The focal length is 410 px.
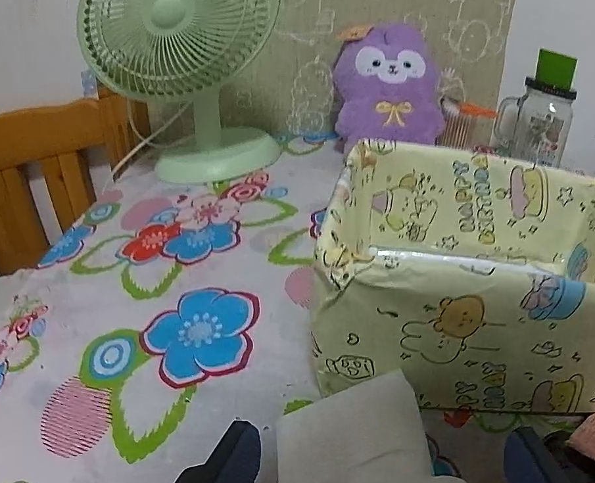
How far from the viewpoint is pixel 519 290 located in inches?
5.58

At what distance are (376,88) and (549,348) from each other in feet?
1.331

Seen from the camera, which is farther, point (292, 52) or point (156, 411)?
point (292, 52)

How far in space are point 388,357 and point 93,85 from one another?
66.3cm

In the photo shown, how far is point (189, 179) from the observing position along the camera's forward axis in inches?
19.24

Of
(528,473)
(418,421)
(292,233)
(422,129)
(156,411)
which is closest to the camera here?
(528,473)

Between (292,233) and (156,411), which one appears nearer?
(156,411)

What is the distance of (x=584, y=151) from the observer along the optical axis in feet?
1.909

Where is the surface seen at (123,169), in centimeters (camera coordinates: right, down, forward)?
(-28.0, -12.4, 60.1)

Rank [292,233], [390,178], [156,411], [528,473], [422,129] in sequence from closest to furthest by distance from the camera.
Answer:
[528,473], [156,411], [390,178], [292,233], [422,129]

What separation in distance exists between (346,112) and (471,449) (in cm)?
42.5

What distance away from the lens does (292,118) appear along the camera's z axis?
2.048ft

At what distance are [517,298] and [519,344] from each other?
0.029 metres

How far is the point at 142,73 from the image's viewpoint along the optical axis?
0.382 metres

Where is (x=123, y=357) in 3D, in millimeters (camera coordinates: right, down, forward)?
(-122, 72, 252)

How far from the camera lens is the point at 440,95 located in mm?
577

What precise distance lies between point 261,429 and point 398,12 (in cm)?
57.0

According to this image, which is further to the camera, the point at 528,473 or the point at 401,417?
the point at 401,417

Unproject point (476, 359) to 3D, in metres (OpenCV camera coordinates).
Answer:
(0.082, 0.053, 0.166)

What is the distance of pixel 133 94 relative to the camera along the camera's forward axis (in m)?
0.407

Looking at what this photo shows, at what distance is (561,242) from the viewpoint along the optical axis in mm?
269

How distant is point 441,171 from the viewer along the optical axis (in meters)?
0.272

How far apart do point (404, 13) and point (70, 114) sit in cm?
54.5
